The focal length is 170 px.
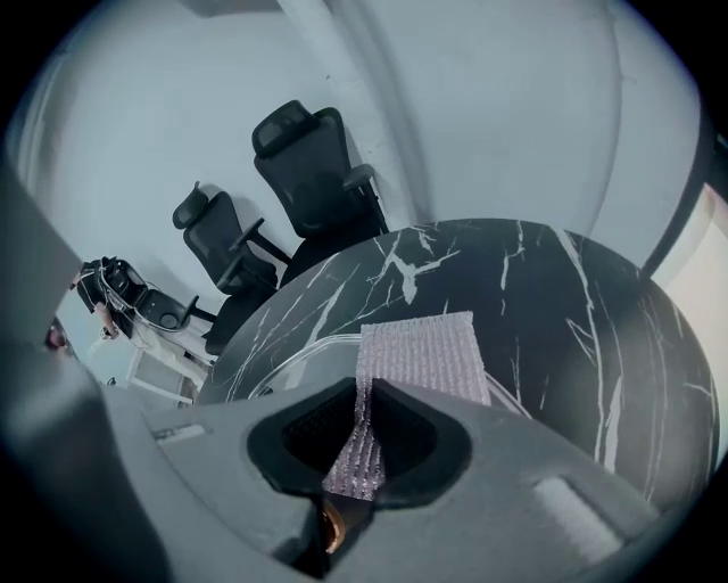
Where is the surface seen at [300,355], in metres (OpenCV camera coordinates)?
(-0.080, 0.077, 0.194)

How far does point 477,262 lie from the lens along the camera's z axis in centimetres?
17.8

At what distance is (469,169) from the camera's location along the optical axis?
537mm

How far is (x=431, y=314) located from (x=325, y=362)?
122 millimetres

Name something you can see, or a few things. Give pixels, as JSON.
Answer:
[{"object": "pinkish mesh cloth", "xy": [418, 352]}]

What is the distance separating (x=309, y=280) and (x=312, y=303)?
0.183 feet

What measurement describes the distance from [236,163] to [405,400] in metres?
1.25

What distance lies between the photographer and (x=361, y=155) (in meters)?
0.61

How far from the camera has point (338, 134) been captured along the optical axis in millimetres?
633

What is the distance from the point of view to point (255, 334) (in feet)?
0.83

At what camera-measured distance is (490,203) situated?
628mm

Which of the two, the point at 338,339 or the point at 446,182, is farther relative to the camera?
the point at 446,182

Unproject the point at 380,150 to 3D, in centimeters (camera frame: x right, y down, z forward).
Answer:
(4.5, -45.7, 45.7)

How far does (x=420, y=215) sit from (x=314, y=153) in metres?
0.62

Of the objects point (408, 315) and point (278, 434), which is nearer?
point (278, 434)

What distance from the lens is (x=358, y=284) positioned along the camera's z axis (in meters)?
0.23

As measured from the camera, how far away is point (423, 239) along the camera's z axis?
237mm

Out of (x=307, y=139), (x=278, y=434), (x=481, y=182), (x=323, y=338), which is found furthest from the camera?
(x=307, y=139)
